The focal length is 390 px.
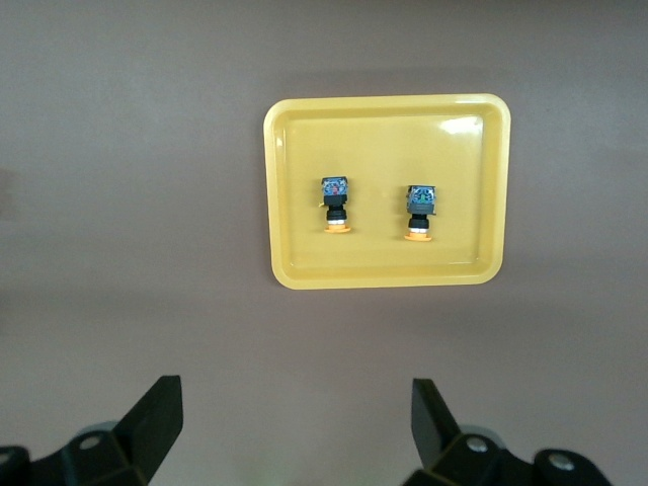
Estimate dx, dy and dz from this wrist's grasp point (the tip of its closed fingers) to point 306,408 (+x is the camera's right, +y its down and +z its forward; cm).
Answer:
(-2.2, 20.8, 47.4)

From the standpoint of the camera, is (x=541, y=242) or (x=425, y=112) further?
(x=541, y=242)

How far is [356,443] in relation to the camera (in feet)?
2.134

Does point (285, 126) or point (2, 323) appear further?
point (2, 323)

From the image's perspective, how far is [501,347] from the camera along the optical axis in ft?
2.023

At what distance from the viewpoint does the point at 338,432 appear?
64.6cm

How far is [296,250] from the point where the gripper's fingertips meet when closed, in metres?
0.431

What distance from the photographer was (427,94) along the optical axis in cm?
54.3

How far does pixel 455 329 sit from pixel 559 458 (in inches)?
21.25

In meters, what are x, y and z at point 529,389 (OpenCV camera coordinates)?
(0.328, 0.235, 0.631)

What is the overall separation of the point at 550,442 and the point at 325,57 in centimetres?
70.8

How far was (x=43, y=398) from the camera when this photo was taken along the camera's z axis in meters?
0.634

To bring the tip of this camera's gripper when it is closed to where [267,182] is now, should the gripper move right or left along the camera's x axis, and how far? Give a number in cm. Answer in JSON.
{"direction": "left", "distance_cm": 7.2}

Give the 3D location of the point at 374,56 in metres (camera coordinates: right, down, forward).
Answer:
(0.065, -0.257, 0.533)

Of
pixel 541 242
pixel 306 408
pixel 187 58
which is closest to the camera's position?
pixel 187 58

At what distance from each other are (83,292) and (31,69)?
1.059ft

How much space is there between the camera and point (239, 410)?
638 millimetres

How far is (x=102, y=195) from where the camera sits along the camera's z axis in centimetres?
57.0

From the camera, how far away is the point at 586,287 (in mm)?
597

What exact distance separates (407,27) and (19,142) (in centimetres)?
56.8

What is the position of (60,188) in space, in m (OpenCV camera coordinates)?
(-0.390, -0.082, 0.568)

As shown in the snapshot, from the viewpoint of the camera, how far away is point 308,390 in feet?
2.071

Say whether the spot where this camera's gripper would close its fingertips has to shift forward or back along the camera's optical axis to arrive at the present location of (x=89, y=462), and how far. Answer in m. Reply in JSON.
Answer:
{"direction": "back", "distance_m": 0.067}

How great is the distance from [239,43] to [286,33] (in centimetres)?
6.5

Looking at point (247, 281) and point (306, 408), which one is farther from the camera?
point (306, 408)

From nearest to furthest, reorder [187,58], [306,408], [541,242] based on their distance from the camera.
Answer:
[187,58] < [541,242] < [306,408]
